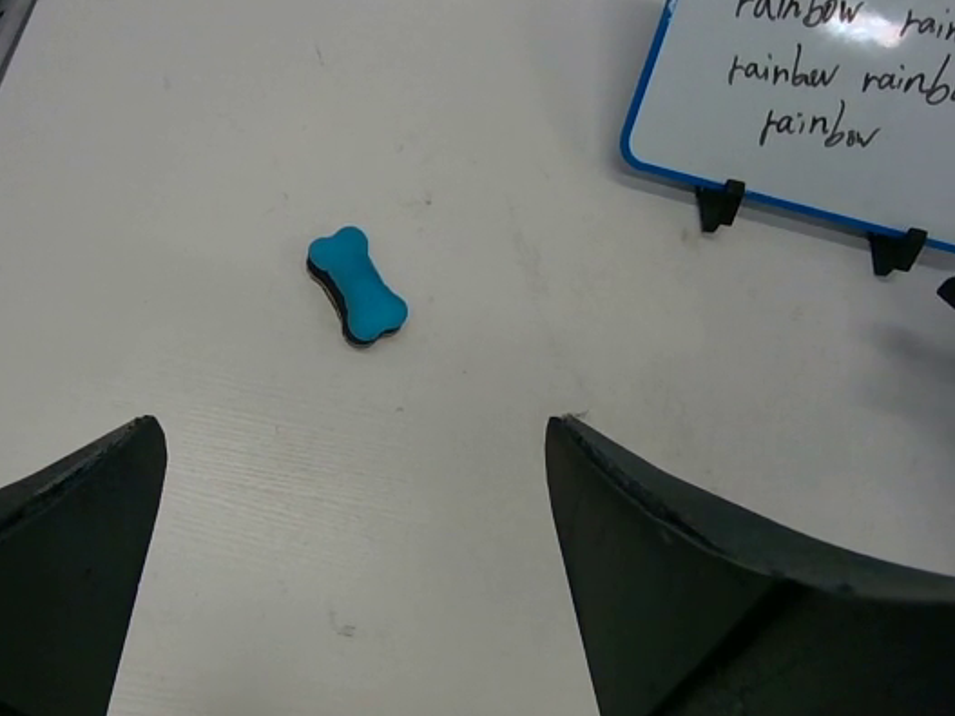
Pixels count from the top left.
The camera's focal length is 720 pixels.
What is the remaining forward travel for the fingers to reach the blue bone-shaped eraser in centimetres? Number only.
20.9

